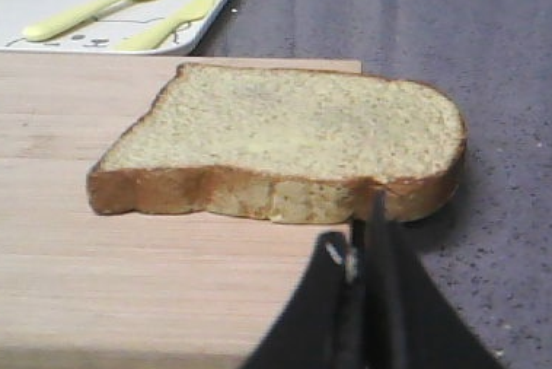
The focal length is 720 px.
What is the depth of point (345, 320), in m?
0.085
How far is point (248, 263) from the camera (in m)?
0.250
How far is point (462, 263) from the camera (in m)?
0.277
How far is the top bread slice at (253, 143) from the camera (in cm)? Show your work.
True span ≈ 14.1 cm
Endpoints: (120, 137), (463, 153)
Span in pixels = √((463 − 120)² + (153 − 137)²) = 343 px
Depth = focal length × true span / span in pixels = 720 × 14.1 / 343 = 29.6 cm
